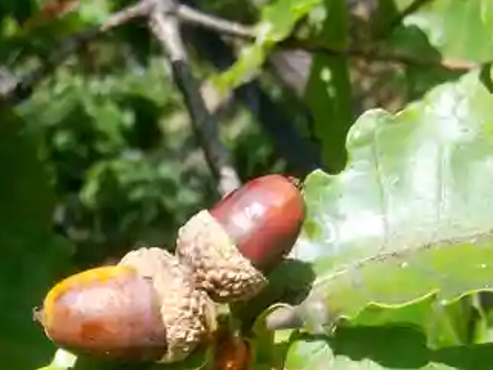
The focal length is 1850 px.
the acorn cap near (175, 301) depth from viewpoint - 23.9 centimeters
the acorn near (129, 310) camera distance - 23.7 centimeters
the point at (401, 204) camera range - 26.2 centimeters
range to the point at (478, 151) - 26.4 centimeters
